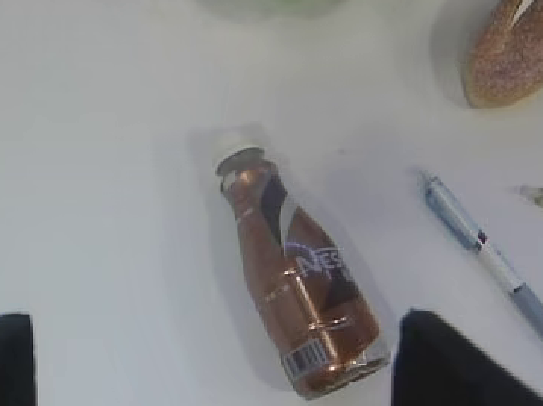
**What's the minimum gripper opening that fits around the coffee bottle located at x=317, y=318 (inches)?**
About 2.2 inches.

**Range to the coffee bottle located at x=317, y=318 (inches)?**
15.7 inches or so.

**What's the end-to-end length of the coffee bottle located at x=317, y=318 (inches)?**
Looks like 5.8 inches.

